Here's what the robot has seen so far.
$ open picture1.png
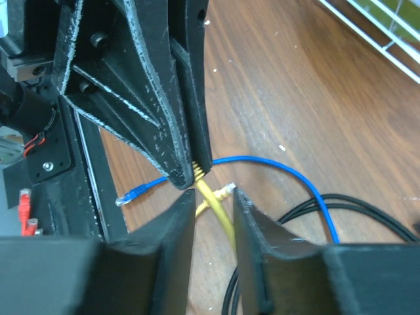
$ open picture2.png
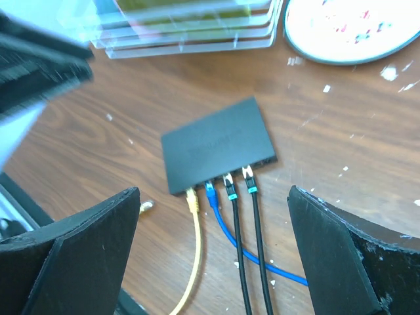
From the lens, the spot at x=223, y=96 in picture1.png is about 362 mm away.
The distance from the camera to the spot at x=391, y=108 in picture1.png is 313 mm.
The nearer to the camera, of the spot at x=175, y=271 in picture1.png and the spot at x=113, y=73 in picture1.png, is the spot at x=175, y=271 in picture1.png.
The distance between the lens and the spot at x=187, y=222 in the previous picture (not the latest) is 101 mm.
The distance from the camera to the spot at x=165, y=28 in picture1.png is 101 mm.
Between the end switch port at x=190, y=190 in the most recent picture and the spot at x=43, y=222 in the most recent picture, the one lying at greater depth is the spot at x=43, y=222 in the most recent picture.
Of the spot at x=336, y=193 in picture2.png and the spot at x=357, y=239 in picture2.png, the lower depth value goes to the spot at x=357, y=239 in picture2.png.
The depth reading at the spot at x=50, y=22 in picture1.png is 112 mm.
